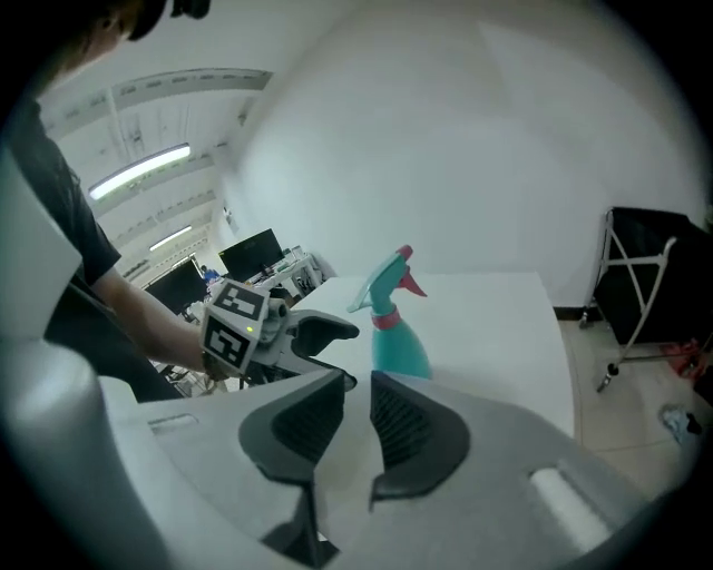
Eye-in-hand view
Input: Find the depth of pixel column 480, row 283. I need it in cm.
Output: Somewhere near 39.2cm.
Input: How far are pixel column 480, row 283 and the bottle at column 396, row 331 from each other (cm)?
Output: Estimated: 34.7cm.
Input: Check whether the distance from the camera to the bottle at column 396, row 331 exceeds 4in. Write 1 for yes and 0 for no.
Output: 1
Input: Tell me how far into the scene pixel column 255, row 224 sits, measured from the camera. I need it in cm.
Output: The depth is 229.6cm.
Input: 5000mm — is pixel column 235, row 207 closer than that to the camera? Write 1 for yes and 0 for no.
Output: 1
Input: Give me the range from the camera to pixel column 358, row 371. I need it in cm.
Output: Maybe 30.8cm.
